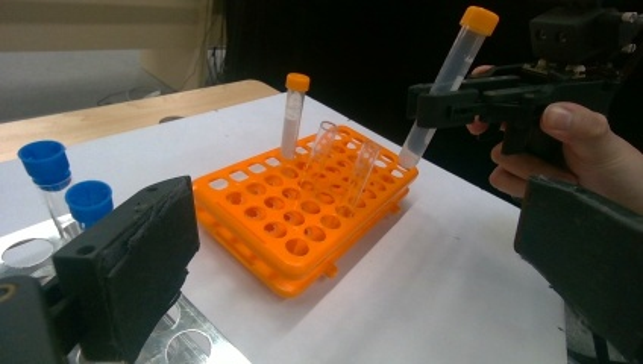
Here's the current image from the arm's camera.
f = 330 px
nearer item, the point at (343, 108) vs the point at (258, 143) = the point at (258, 143)
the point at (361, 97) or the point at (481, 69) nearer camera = the point at (481, 69)
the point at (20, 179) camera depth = 11.3 inches
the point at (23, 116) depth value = 54.4 inches
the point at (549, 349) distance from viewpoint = 11.5 inches
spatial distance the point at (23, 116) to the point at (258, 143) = 59.8 inches
